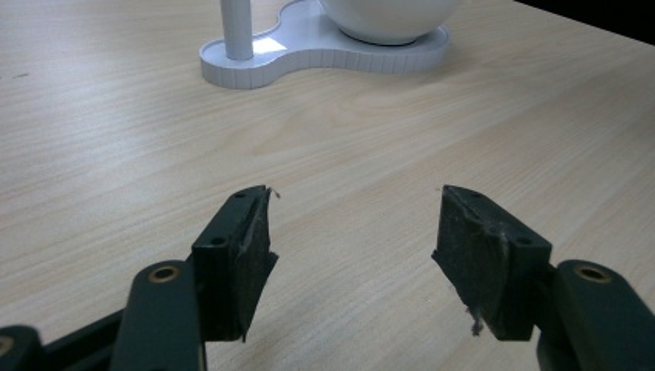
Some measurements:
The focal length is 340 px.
(1) Which one is farther, camera-wise: the post at (x=235, y=30) or the spot at (x=541, y=234)? Format: JSON
Solution: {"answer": "post at (x=235, y=30)"}
(2) Where along the depth axis is the spot at (x=609, y=150), counting from the camera, in cm? Format: JSON
Solution: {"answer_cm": 22.7}
(3) Is the spot at (x=115, y=113) nearer the camera than the spot at (x=105, y=238) is? Format: JSON
Solution: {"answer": false}
